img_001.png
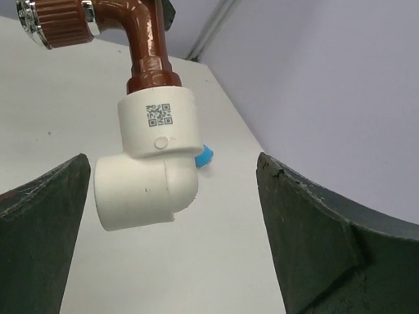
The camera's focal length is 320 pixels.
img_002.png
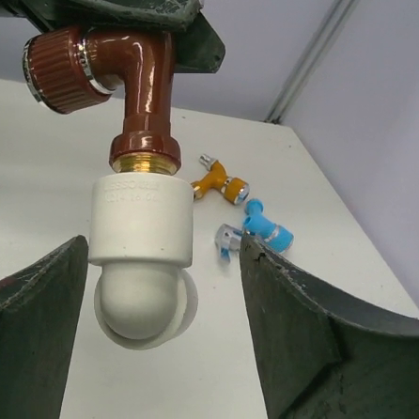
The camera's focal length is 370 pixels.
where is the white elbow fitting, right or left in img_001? Left.
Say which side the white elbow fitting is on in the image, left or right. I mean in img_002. Left.
